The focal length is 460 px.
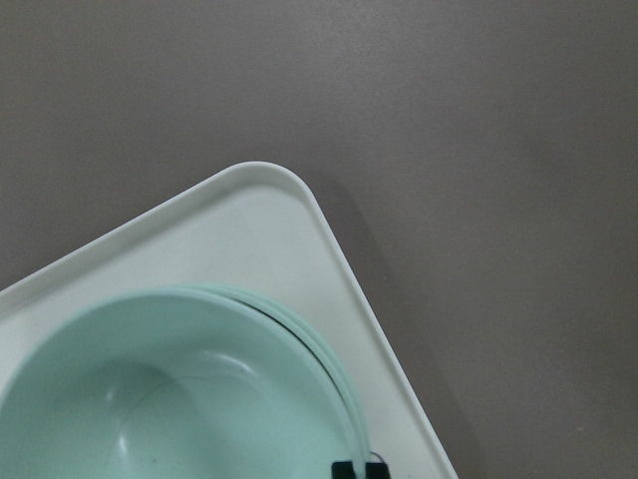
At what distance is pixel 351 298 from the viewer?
0.235 m

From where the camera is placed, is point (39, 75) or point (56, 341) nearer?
point (56, 341)

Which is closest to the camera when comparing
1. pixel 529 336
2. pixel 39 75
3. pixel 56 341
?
pixel 56 341

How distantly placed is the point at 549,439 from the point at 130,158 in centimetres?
26.3

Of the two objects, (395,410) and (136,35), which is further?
(136,35)

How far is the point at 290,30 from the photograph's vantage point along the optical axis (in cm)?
25.2

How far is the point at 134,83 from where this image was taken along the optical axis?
261 mm

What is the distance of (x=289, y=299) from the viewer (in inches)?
9.43

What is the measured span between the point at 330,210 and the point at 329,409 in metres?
0.099

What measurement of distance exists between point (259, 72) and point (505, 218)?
0.152m

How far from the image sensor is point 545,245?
22.9cm

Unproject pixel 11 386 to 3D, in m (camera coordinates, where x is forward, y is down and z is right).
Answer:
(0.180, 0.059, -0.121)

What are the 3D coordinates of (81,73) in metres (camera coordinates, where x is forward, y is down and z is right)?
(0.265, -0.095, -0.137)

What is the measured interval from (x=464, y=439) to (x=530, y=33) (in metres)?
0.209

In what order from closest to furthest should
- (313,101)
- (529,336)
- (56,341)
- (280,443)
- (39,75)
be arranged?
(56,341)
(280,443)
(529,336)
(313,101)
(39,75)

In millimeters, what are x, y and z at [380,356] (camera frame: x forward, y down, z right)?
(230, 59, 31)

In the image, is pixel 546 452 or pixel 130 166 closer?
pixel 546 452

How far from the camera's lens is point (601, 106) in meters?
0.229

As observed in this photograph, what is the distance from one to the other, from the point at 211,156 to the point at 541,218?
175mm

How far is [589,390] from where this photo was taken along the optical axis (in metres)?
0.222

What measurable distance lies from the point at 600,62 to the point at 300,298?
19.3 cm

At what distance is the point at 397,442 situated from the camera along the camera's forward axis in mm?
228

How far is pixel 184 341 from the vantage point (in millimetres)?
205
